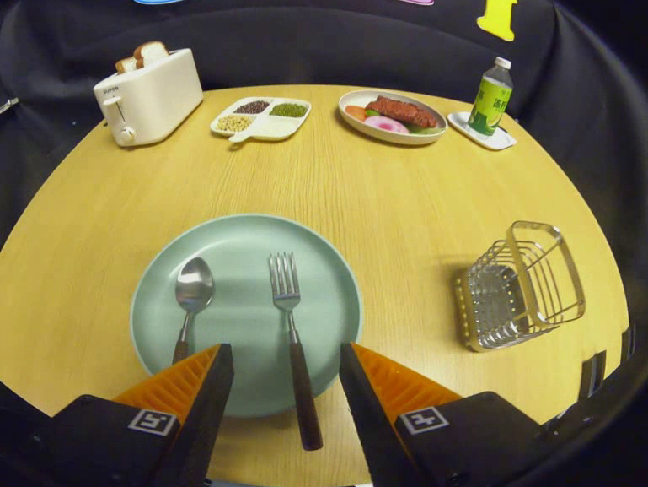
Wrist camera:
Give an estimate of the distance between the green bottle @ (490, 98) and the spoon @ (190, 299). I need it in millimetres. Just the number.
592
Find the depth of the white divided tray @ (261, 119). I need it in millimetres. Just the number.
415
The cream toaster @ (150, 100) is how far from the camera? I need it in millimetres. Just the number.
321
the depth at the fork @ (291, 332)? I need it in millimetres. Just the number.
210
